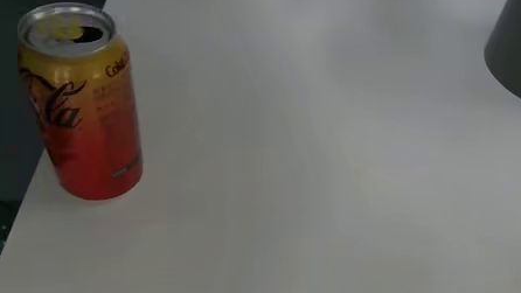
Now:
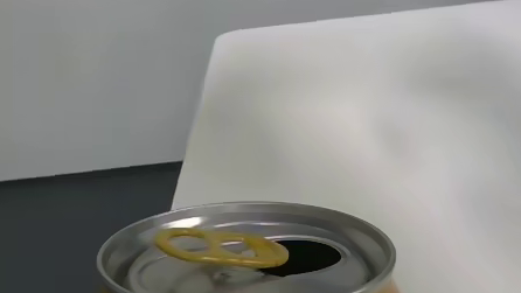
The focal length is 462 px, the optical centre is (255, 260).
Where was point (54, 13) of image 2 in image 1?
out of view
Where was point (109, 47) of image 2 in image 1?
out of view
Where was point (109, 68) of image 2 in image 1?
out of view
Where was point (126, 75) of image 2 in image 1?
out of view
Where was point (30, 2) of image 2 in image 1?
out of view
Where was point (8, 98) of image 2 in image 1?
out of view
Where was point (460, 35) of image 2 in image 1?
out of view
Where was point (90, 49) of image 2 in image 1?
out of view
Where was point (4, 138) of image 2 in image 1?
out of view
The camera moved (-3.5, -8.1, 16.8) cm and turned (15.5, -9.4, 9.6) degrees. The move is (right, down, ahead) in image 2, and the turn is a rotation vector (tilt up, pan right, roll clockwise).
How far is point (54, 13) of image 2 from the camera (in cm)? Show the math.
In image 1: out of view, so can't triangulate
Depth by eye ≈ 149.5 cm
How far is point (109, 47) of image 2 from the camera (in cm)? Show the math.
In image 1: out of view, so can't triangulate
Depth by eye ≈ 158.3 cm
